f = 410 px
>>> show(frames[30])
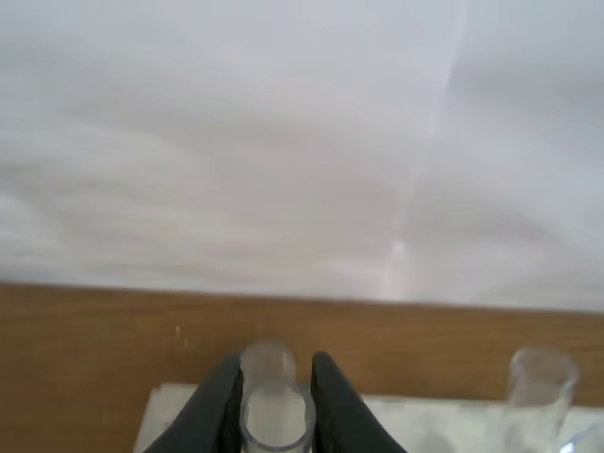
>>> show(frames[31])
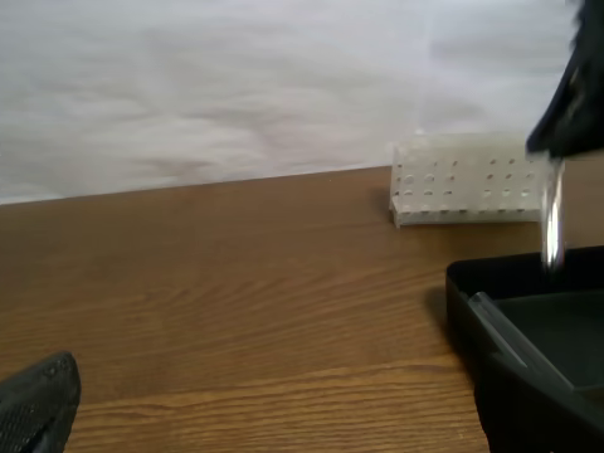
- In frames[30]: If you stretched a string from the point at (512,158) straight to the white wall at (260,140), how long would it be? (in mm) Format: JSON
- {"result_mm": 158}
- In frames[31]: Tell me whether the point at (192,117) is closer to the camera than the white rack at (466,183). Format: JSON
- {"result": false}
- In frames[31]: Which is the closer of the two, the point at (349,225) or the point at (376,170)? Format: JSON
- {"result": "point at (349,225)"}
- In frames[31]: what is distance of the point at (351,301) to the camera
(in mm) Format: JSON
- {"result_mm": 382}
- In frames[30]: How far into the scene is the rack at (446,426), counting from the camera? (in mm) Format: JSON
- {"result_mm": 147}
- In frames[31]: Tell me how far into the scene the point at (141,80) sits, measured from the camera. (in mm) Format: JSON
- {"result_mm": 539}
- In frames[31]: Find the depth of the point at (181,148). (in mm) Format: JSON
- {"result_mm": 597}
